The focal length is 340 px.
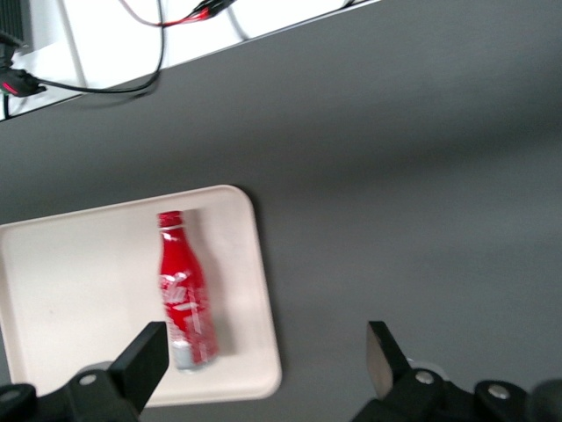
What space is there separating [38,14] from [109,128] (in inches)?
7.23

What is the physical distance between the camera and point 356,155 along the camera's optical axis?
40.4 centimetres

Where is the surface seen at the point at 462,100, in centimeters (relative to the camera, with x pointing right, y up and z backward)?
(20.4, 12.8, -38.6)

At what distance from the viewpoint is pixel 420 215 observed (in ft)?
1.303

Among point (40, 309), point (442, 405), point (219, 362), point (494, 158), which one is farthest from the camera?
point (40, 309)

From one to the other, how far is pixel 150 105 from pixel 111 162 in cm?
9.2

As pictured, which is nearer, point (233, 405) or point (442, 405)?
point (442, 405)

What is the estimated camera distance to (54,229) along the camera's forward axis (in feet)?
1.513

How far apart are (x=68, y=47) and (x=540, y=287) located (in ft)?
2.163

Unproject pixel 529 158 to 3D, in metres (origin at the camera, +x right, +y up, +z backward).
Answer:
(0.276, 0.060, -0.379)

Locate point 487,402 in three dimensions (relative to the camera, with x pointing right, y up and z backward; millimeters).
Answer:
(51, -48, -85)

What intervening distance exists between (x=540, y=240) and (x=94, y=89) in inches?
22.76

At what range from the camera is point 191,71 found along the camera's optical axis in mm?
427

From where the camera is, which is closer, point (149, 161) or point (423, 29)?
point (423, 29)

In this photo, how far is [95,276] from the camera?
45.6 cm

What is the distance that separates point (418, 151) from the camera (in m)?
0.395

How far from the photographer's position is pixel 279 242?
0.422 m

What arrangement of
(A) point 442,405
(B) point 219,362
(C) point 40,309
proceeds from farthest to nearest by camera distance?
(C) point 40,309 → (B) point 219,362 → (A) point 442,405

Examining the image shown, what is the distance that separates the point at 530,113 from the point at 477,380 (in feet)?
1.030

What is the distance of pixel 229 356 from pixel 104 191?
27.4cm

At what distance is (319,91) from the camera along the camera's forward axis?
40.7cm

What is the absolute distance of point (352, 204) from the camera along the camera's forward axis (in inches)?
16.04

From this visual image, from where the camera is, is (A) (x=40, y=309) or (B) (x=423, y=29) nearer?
(B) (x=423, y=29)
